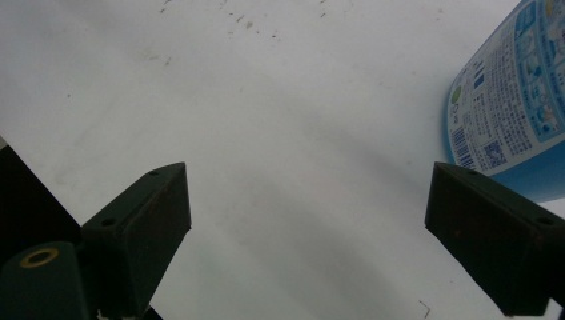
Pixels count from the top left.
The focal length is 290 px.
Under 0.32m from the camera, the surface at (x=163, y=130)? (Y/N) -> Y
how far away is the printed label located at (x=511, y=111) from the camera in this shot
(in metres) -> 0.121m
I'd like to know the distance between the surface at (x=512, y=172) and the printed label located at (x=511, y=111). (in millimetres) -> 27mm
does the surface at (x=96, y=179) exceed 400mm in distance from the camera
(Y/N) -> N
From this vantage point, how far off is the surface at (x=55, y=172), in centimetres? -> 20.1cm
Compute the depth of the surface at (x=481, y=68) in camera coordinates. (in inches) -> 5.7in
